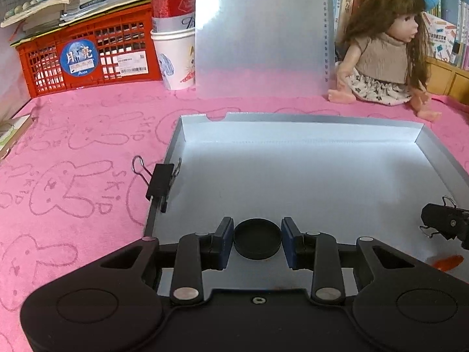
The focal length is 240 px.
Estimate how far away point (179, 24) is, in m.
0.293
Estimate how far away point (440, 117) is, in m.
0.377
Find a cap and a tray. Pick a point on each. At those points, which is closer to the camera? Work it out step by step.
Cap: pixel (257, 242), depth ≈ 16.1 cm
Tray: pixel (455, 167), depth ≈ 21.2 cm
Comparison: 16.1 < 21.2
Answer: cap
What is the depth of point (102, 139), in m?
0.260
